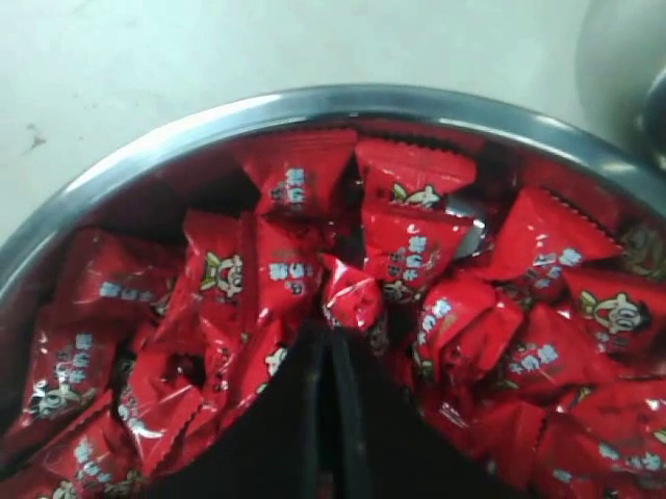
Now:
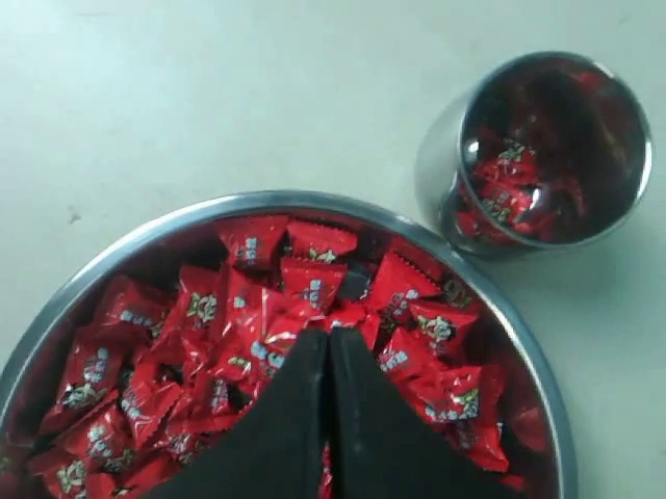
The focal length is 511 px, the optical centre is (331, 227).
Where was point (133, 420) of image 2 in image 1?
[136, 435]
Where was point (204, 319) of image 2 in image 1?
[229, 292]
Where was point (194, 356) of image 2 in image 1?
[219, 345]
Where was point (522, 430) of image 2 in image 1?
out of view
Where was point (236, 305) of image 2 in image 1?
[274, 275]
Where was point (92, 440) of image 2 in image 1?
[80, 461]
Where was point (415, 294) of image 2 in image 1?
[577, 256]
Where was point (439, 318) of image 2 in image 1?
[622, 298]
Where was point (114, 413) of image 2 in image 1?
[109, 424]
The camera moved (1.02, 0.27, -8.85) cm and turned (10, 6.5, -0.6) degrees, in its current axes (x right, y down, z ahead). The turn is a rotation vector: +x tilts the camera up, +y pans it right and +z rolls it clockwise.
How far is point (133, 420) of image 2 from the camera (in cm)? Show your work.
Match in image 1: (136, 435)
Lens distortion: small
Corrected for the turn = (136, 435) rotated by (-10, -6.5, 0.6) degrees = (40, 561)
Parallax in y = 561 − 420 = 141 px
Pixels from centre = 561 − 227 = 334 px
Depth = (focal length × move down − pixels from centre × move ahead) / parallax = (511 × 0.27 − 334 × (-8.85)) / 141 = (137.97 − (-2955.9)) / 141 = 3093.87 / 141 = 21.9 cm
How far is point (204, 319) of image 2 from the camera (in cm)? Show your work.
Match in image 1: (229, 292)
Lens distortion: small
Corrected for the turn = (229, 292) rotated by (-10, -6.5, 0.6) degrees = (160, 388)
Parallax in y = 388 − 319 = 69 px
Pixels from centre = 388 − 227 = 161 px
Depth = (focal length × move down − pixels from centre × move ahead) / parallax = (511 × 0.27 − 161 × (-8.85)) / 69 = (137.97 − (-1424.85)) / 69 = 1562.82 / 69 = 22.6 cm
